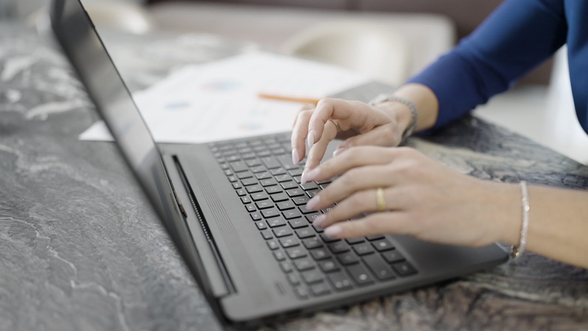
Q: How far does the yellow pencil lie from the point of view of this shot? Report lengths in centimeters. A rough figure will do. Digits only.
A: 98
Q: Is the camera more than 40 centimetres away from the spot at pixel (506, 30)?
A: yes
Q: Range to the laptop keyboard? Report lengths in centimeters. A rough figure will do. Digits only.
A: 62
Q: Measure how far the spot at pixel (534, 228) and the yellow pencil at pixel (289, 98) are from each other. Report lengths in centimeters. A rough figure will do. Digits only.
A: 48
